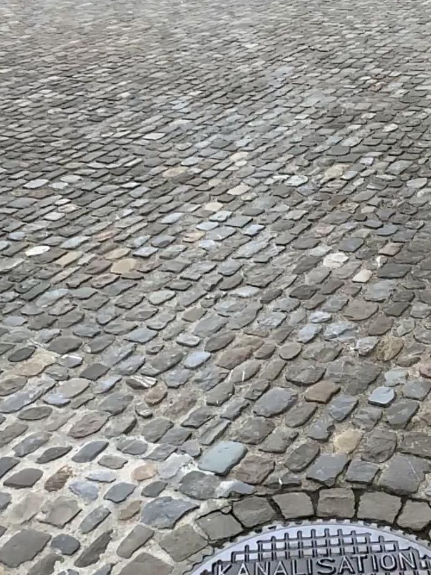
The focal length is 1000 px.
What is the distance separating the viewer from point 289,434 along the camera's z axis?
2.62m

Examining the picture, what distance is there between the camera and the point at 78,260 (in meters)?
3.77

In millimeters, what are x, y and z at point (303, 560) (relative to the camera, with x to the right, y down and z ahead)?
(192, 593, 2174)

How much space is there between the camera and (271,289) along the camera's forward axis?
3417 millimetres

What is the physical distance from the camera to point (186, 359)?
302cm

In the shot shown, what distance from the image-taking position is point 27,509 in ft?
7.97

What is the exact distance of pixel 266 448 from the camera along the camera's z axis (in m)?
2.57

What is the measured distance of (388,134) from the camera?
15.9 ft

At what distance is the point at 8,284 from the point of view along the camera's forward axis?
3.64 metres

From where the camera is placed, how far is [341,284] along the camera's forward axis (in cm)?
341

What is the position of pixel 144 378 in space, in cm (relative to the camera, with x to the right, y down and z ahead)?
(-21, 26, 294)
